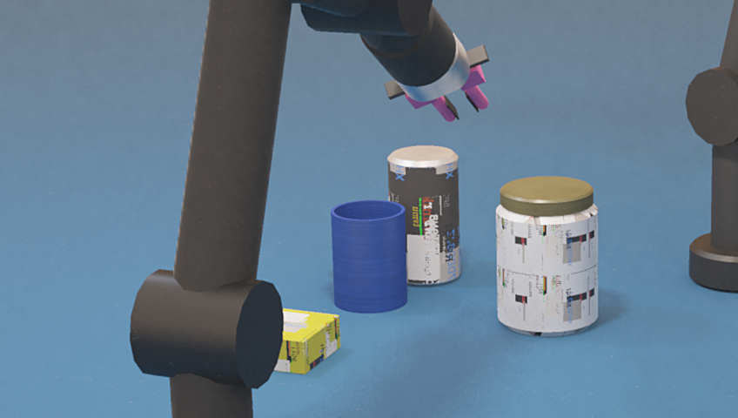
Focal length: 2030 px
Prompt: depth check: the mug seen at (369, 256) beyond the point at (370, 149)?
(A) Yes
(B) No
Response: B

Prompt: Tell me how far it is between the jar seen at (546, 256) and the can seen at (428, 212).
(A) 0.1 m
(B) 0.6 m
(C) 0.3 m
(D) 0.2 m
Response: D

Prompt: Can you tell if the point at (214, 39) is closer to the camera than the can seen at (428, 212)?
(A) Yes
(B) No
Response: A

